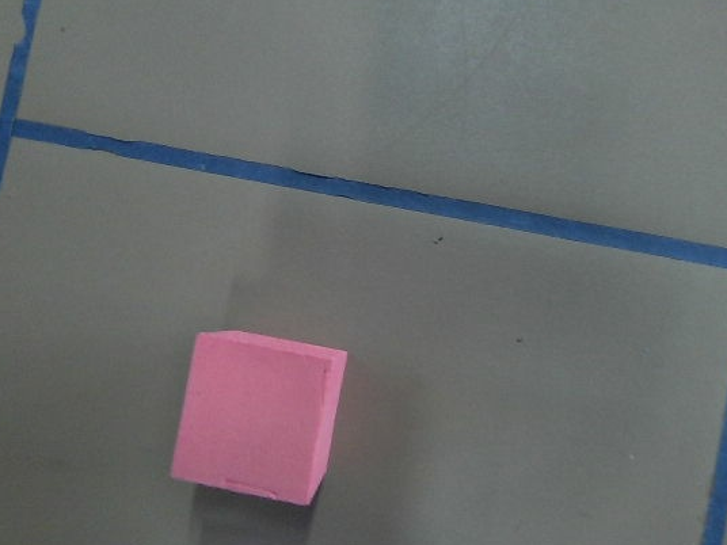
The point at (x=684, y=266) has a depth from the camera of 12.2 inches.
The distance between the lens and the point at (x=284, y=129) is 13.0 inches.
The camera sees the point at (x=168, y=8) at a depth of 13.4 inches.
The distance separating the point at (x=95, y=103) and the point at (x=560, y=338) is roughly 10.8 inches.
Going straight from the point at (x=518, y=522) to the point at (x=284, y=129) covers 9.2 inches.
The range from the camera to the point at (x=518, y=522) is 12.1 inches.
